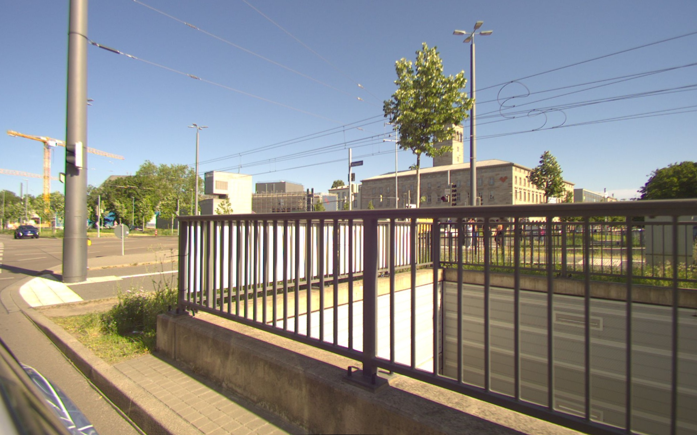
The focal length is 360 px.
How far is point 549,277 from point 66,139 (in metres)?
10.9

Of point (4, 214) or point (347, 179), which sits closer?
point (347, 179)

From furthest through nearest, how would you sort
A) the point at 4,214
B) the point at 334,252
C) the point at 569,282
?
the point at 4,214
the point at 569,282
the point at 334,252

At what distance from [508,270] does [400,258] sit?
8.01 feet

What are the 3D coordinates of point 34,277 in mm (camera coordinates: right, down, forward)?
(-8285, 1602, 9726)

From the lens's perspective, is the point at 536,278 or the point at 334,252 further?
the point at 536,278

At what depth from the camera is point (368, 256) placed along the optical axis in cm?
613

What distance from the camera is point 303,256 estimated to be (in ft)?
16.5

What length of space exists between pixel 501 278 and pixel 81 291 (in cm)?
852

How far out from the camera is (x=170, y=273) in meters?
9.96

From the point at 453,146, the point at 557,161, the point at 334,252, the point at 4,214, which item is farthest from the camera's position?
the point at 4,214

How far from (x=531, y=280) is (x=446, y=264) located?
1756mm

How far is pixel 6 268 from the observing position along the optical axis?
1244 cm

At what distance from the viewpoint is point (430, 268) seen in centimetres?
758

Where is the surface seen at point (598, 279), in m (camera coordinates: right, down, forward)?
(4.36, 1.05, 6.18)

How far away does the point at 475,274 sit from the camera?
742cm

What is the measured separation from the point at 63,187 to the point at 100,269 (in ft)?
11.1

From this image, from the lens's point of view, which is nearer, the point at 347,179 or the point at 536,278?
the point at 536,278

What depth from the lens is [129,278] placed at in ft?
30.1

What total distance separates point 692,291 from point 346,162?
39.5 feet

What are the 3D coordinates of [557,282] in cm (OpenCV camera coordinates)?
(380, 115, 642)

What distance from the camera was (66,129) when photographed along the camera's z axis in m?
8.60

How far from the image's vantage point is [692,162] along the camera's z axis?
244 feet
